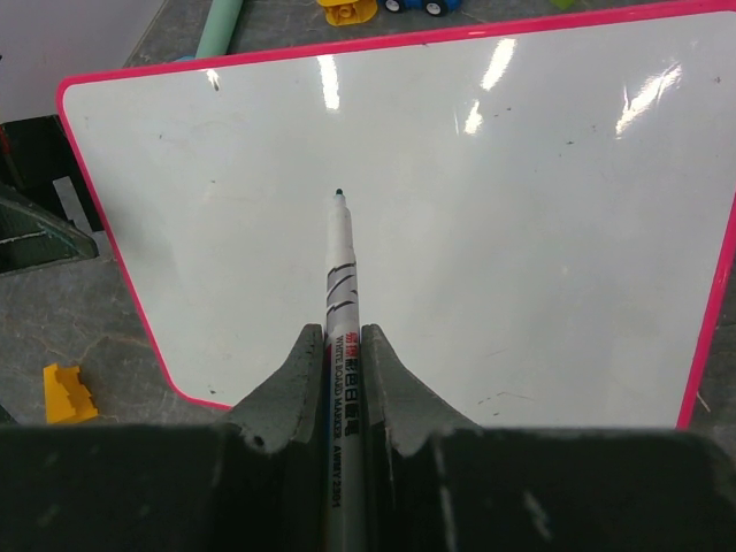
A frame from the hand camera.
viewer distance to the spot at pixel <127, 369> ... 0.53 m.
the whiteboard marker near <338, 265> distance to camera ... 0.15 m.
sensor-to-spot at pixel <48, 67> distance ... 0.65 m.
